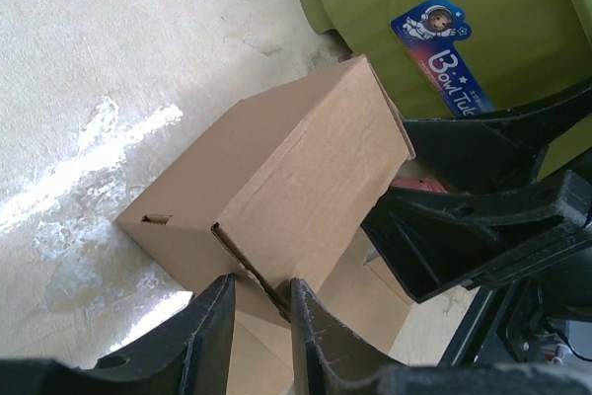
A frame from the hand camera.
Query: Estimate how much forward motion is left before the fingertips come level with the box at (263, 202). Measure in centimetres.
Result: 1.5 centimeters.
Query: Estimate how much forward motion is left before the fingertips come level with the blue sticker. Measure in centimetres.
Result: 16.5 centimeters.
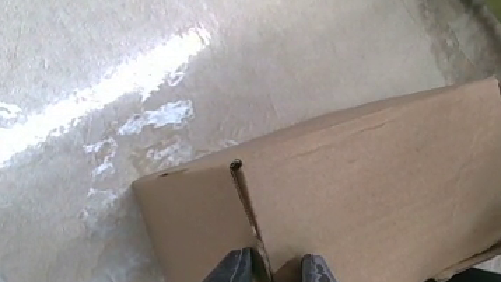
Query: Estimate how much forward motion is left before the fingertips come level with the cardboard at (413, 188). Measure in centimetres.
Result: 2.9 centimeters.
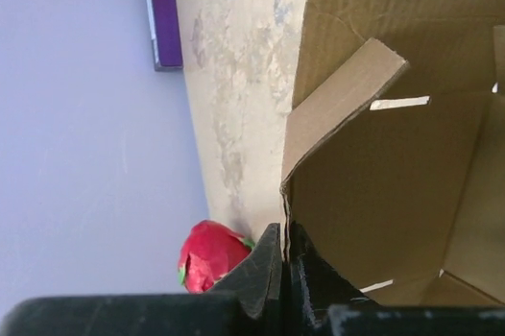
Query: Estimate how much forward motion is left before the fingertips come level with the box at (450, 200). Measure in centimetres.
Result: 3.9 centimeters.
